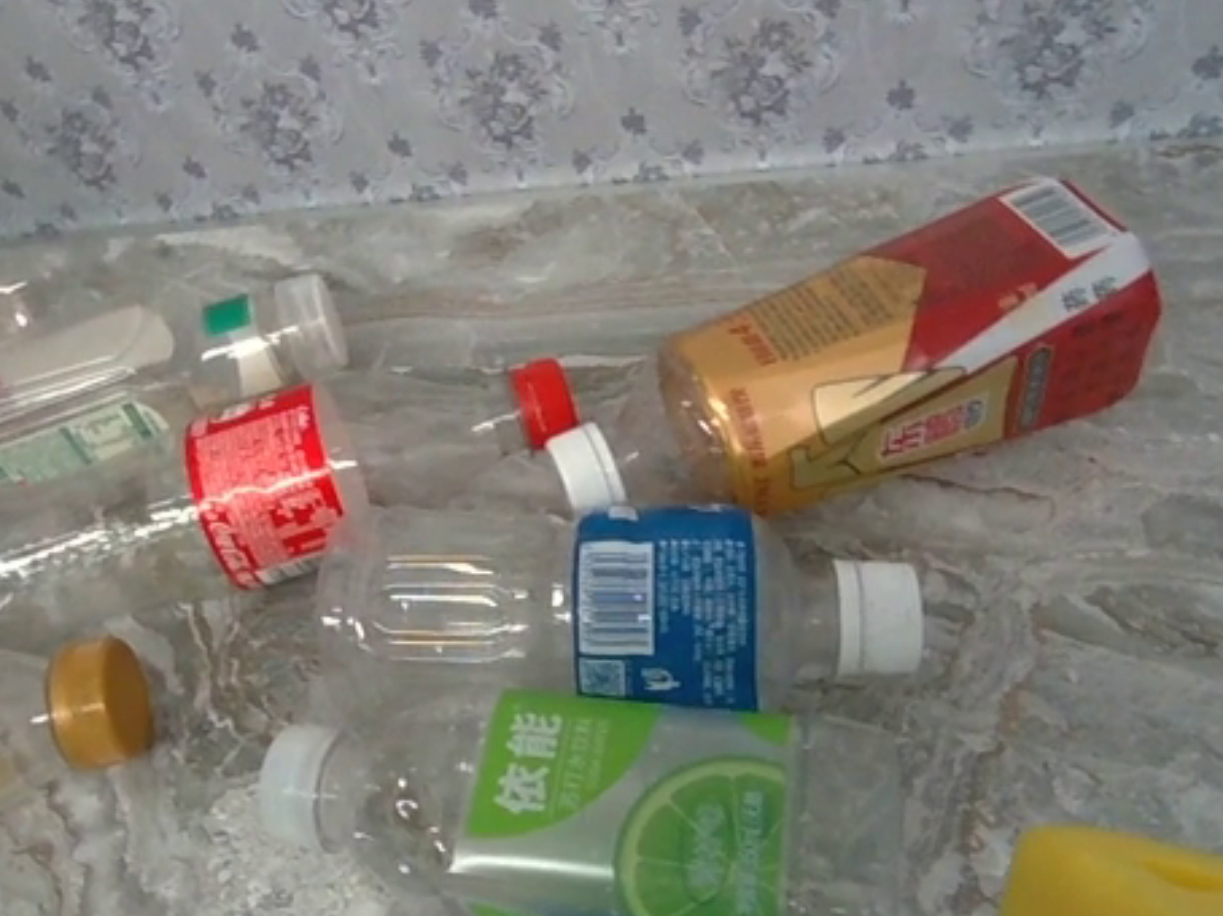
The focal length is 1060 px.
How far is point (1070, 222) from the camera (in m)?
0.311
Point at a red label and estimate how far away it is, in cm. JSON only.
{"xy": [903, 367], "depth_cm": 30.2}
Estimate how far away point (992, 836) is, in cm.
27.0
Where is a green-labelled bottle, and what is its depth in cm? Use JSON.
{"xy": [620, 825], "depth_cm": 23.8}
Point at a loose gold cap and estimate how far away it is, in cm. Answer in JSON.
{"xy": [101, 699], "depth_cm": 31.6}
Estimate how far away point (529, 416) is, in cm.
35.1
